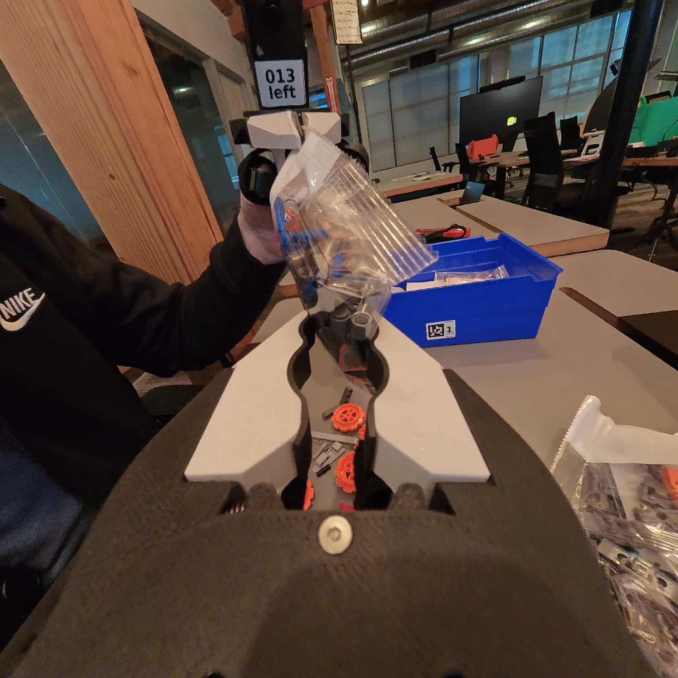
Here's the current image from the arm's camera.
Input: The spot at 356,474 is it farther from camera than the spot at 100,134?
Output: no
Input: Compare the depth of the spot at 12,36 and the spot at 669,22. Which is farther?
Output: The spot at 669,22 is the more distant one.
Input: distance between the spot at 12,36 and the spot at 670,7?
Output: Straight line: 7969 millimetres.
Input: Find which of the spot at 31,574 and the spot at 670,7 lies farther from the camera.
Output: The spot at 670,7, by depth.
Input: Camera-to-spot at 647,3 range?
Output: Somewhere near 585 millimetres.
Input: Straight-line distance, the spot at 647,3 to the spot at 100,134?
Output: Roughly 1111 millimetres in a straight line.
